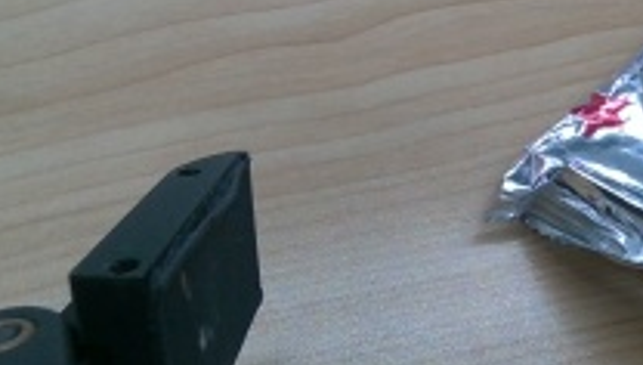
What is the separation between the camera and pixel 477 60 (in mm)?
173

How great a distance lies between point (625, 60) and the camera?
0.17 metres

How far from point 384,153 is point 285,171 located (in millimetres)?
23

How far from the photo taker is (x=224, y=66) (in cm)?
17.1

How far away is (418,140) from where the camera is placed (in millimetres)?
159

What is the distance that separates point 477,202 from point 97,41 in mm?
100

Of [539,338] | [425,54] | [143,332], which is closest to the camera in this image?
[143,332]

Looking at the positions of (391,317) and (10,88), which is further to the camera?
(10,88)

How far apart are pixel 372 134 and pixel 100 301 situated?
9.6cm

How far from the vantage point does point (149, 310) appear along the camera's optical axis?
0.07 metres

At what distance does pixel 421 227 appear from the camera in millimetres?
147

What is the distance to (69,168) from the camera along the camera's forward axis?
0.511ft

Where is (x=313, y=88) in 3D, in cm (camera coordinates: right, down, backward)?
(-0.1, -2.3, -16.8)

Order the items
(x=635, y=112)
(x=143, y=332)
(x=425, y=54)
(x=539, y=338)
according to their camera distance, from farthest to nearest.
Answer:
(x=425, y=54), (x=635, y=112), (x=539, y=338), (x=143, y=332)

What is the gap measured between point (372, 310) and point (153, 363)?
0.226 ft

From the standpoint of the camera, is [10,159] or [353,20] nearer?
[10,159]

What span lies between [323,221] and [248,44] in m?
0.05

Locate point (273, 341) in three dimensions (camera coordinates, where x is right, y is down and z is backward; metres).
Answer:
(-0.009, 0.031, -0.134)

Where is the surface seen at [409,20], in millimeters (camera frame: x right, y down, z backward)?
(24, -43, -181)

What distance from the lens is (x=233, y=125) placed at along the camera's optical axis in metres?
0.16

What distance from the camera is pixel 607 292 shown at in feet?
0.45

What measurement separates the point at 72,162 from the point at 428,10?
9.7 cm

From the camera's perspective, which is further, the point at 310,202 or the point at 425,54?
the point at 425,54
